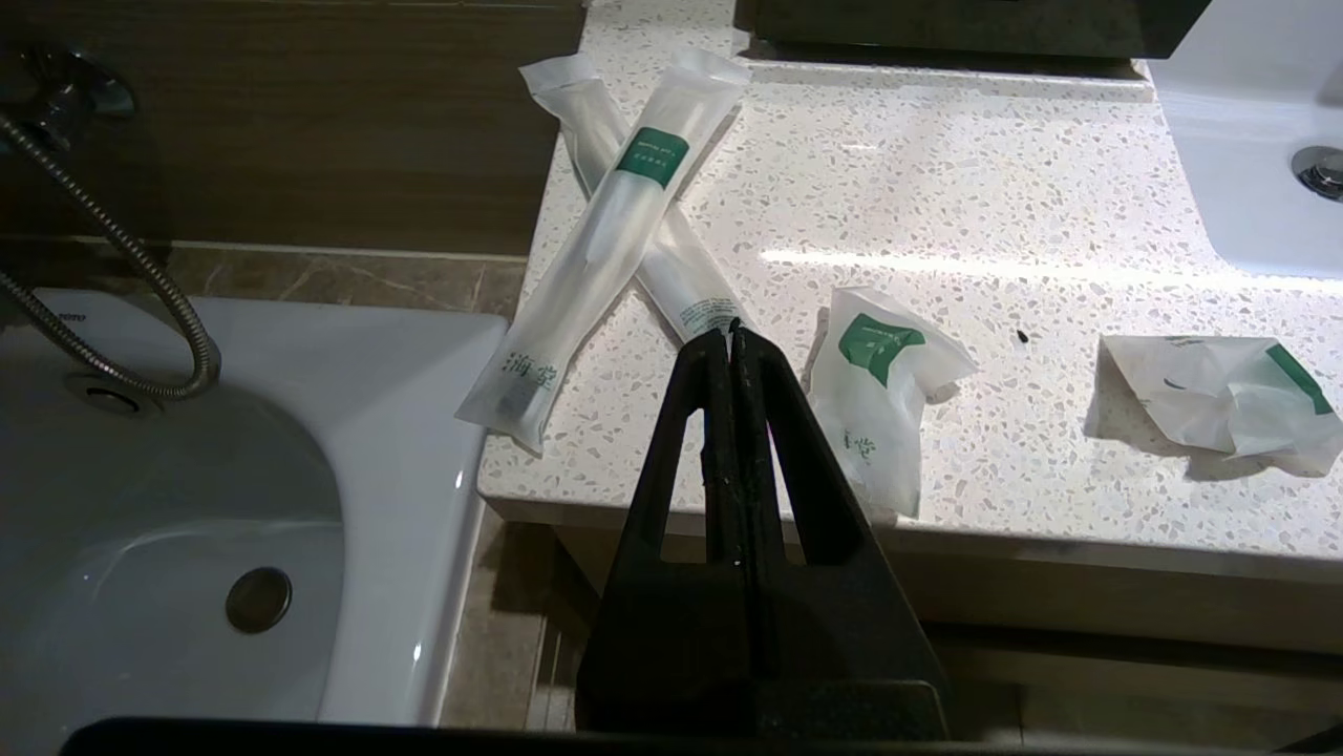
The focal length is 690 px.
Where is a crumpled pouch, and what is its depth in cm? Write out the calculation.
Pixel: (1222, 394)
Endpoints: (1208, 450), (1236, 337)
Apparent size = sqrt((1236 - 1208)^2 + (450 - 337)^2) = 116 px
Real size: about 4.3 cm
Depth = focal length * real size / apparent size = 690 * 4.3 / 116 = 25.6 cm
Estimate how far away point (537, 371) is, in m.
0.28
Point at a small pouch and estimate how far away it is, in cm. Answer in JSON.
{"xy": [876, 390], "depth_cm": 25.1}
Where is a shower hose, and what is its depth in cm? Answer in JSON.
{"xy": [127, 253], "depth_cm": 46.9}
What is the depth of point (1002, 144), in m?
0.35
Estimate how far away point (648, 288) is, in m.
0.30
